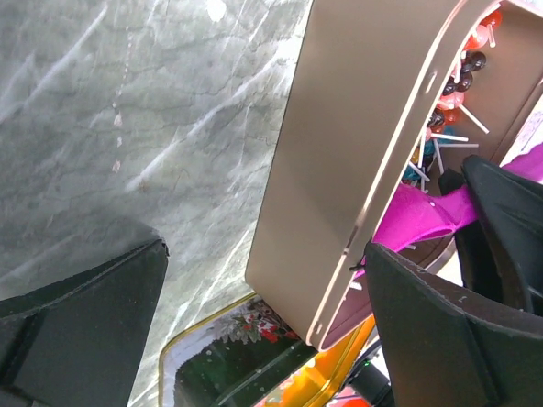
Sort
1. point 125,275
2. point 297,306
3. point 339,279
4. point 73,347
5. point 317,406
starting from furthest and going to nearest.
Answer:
point 317,406, point 297,306, point 339,279, point 125,275, point 73,347

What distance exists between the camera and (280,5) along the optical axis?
0.127 metres

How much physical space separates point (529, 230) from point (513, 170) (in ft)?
0.143

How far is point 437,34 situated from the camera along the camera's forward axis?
10.6cm

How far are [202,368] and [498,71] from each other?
270 millimetres

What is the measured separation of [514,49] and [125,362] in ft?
0.930

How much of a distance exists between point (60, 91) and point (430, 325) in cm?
11.1

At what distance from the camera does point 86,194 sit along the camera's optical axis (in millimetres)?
116

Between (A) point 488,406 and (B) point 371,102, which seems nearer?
(A) point 488,406

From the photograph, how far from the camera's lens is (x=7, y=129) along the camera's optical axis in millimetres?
92

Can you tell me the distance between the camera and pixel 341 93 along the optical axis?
0.133 metres

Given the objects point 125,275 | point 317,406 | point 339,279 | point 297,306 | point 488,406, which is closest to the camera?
point 488,406

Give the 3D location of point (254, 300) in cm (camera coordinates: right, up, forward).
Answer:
(-1.1, -6.2, 23.1)

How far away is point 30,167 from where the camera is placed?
0.100 metres

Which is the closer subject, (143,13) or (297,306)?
(143,13)

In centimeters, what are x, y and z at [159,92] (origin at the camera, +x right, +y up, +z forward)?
(-3.6, 3.5, 11.4)

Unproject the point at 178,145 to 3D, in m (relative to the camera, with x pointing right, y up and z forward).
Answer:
(-0.034, 0.021, 0.130)

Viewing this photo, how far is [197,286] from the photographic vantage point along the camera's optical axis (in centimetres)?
18.7

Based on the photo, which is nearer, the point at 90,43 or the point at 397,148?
the point at 90,43

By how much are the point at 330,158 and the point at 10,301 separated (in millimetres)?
112

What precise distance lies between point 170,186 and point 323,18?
0.277 feet

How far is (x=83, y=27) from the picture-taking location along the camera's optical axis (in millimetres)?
91

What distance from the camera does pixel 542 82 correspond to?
22.8 cm
